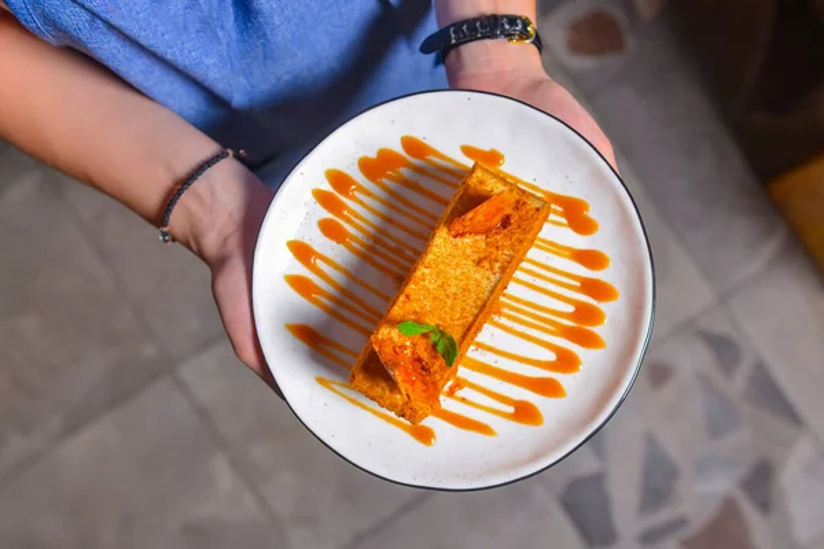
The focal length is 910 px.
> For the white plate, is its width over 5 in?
yes
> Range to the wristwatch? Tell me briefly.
The z-distance from the camera to the wristwatch is 23 in.
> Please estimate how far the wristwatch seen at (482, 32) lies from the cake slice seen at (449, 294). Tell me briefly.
From the wristwatch seen at (482, 32) to the cake slice seen at (449, 294) it is 7 in.
